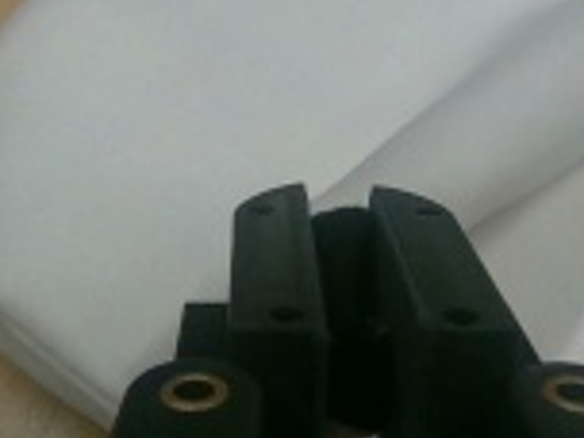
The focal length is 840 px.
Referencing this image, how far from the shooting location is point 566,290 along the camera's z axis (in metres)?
0.164

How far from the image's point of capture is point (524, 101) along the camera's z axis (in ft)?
0.540

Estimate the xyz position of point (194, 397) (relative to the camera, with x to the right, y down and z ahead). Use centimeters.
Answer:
(-0.9, 1.5, 7.2)

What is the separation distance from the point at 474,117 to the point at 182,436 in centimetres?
11.1

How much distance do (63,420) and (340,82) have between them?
0.290ft

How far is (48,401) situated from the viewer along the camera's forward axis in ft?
0.527

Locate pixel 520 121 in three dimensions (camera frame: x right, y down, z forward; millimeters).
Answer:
(44, -19, 162)

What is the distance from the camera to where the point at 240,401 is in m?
0.070

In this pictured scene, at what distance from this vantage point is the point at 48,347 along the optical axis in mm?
140

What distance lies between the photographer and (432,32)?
0.185 meters

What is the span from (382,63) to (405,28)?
0.012m

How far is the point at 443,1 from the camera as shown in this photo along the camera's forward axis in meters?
0.190

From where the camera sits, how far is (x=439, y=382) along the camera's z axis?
2.96 inches

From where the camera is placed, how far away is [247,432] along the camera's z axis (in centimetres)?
6.6

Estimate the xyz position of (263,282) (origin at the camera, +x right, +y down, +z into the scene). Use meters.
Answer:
(-0.003, 0.006, 0.085)

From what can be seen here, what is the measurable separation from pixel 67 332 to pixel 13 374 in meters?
0.032

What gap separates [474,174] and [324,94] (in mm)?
41
